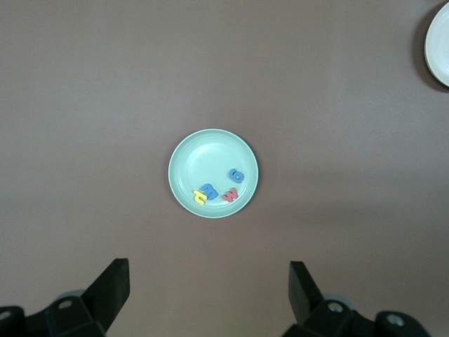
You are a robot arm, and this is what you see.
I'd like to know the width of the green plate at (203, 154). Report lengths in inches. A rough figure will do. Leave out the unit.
8
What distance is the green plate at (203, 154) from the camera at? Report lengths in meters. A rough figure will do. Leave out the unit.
0.62
